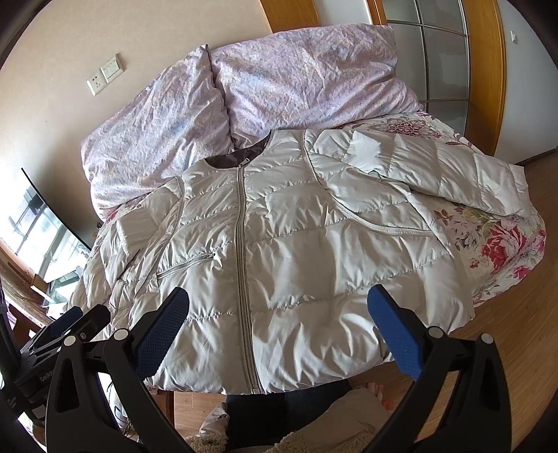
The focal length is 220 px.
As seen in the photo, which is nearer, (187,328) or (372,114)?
(187,328)

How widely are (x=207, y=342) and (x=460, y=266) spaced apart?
0.306 m

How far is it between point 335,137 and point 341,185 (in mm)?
178

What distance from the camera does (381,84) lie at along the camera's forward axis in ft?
1.488

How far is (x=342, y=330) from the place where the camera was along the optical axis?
185 millimetres

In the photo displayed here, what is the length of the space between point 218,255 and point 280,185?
6.53 inches

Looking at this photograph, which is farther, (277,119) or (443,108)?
(443,108)

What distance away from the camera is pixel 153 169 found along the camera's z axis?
0.556m

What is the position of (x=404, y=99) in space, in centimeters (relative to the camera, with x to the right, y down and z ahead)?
(36.6, -36.6, 46.4)

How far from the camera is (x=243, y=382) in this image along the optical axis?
0.177 meters

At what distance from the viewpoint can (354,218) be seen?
10.94 inches

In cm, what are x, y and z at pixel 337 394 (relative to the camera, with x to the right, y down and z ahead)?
(11.3, 32.5, 30.7)

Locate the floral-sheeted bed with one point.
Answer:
(502, 244)

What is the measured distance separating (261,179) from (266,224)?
0.137 m

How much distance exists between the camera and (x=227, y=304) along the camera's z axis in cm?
23.2

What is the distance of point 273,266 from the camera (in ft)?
0.853

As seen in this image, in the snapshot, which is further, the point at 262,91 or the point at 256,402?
the point at 262,91

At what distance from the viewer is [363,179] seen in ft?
1.012
